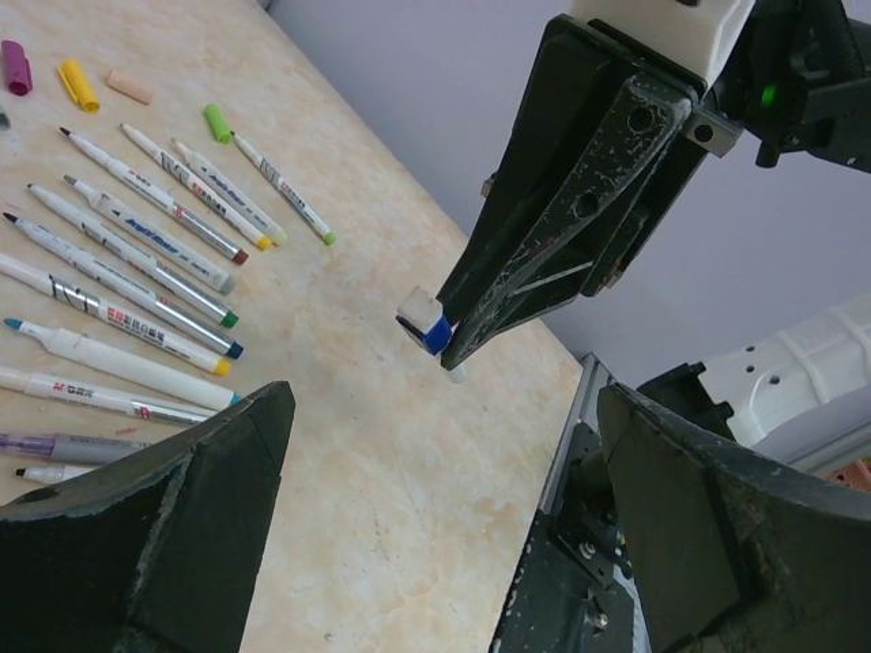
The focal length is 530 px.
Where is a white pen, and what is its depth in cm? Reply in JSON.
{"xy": [255, 157], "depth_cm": 47.0}
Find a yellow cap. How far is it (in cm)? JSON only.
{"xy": [74, 78], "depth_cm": 36.2}
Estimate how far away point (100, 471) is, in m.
0.087
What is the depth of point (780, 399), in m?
0.407
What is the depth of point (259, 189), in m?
0.453
